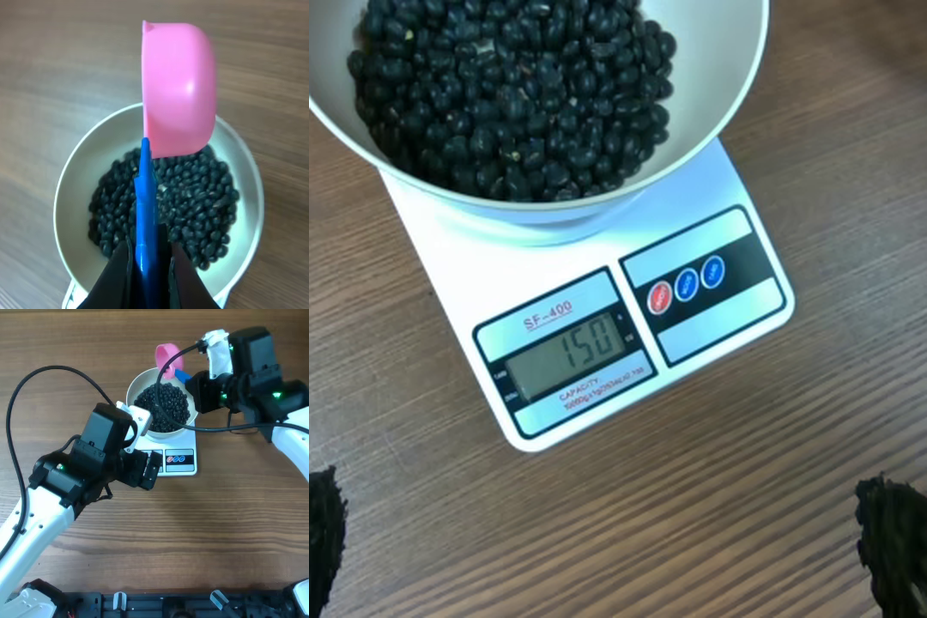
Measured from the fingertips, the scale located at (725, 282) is 187 mm away.
